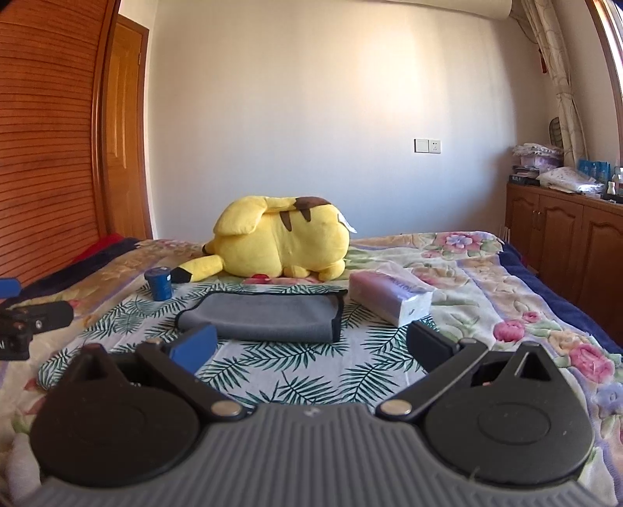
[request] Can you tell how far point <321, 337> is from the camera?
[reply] roughly 1.4 feet
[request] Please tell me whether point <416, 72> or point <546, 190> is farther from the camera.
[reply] point <416, 72>
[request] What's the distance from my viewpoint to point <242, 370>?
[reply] roughly 1.2 feet
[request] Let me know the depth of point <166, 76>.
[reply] roughly 5.0 feet
